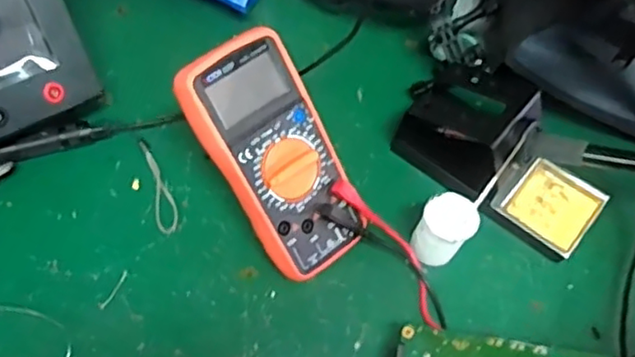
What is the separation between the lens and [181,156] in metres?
0.515

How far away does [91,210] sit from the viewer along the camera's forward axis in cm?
48.0

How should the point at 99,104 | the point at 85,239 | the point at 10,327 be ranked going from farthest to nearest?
1. the point at 99,104
2. the point at 85,239
3. the point at 10,327

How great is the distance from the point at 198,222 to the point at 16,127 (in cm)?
15.6

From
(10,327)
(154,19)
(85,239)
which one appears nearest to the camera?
(10,327)

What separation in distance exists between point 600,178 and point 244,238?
0.287 m

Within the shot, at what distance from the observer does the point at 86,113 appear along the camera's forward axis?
20.23 inches

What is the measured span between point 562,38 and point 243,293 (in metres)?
0.320

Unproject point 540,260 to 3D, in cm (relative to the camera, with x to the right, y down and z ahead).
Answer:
(17.1, 6.4, 49.7)

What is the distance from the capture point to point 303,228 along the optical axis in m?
0.445

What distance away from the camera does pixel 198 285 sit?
455 mm

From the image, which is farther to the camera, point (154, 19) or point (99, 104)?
point (154, 19)

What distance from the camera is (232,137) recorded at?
418 millimetres

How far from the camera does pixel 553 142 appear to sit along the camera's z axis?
47.4cm

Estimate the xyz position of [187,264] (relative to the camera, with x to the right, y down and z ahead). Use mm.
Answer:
(-99, 65, 463)

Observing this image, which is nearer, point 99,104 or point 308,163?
point 308,163

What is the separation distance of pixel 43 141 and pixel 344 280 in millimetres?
265

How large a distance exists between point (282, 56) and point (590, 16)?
0.826ft

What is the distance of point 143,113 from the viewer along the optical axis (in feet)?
1.784

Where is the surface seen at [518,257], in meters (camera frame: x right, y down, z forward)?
(0.154, 0.063, 0.497)

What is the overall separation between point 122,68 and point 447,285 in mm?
337

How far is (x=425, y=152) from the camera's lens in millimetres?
532
